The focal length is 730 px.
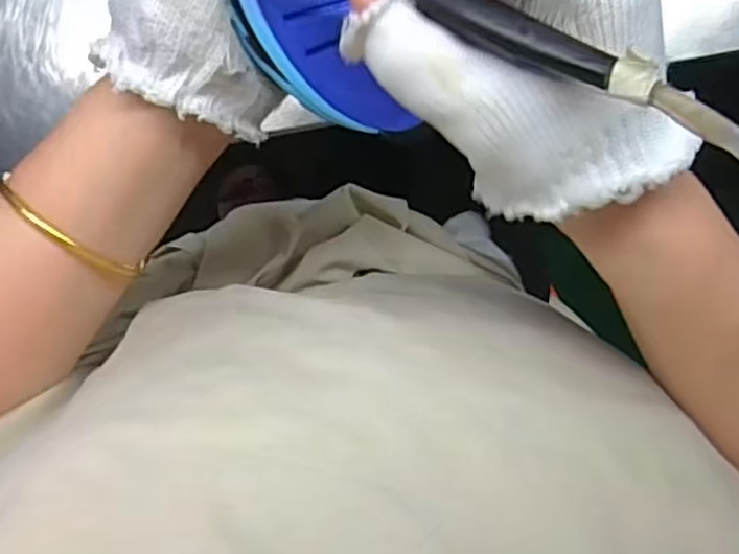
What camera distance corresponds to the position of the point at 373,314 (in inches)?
10.12

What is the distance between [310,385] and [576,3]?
13.0cm

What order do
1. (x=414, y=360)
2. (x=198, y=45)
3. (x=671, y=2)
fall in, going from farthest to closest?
(x=671, y=2)
(x=198, y=45)
(x=414, y=360)

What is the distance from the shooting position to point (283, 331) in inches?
9.62

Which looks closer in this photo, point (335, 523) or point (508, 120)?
point (335, 523)

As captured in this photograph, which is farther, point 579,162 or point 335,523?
point 579,162

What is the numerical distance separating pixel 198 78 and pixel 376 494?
0.158 m

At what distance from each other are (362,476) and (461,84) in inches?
4.27

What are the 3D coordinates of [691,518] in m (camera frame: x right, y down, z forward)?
(0.086, 0.064, 0.193)

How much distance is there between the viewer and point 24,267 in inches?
10.70

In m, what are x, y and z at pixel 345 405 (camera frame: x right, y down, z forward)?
(-0.006, 0.035, 0.207)

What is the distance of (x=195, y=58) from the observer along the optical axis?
255 mm

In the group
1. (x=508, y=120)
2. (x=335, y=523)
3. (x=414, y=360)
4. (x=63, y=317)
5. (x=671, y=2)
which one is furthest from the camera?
(x=671, y=2)

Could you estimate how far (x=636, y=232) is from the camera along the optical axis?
0.220 metres

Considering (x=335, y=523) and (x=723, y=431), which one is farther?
(x=723, y=431)

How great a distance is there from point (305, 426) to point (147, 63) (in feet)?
0.458

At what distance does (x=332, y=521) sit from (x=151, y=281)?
24.1 centimetres

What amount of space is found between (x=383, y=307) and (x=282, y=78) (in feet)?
0.308

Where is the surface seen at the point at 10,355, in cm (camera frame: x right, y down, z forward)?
(-12.3, 2.6, 27.3)

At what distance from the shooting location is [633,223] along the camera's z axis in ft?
0.717

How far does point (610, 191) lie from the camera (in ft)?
0.665

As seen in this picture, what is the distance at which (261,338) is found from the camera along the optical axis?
243mm

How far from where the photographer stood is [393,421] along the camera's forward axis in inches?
7.97
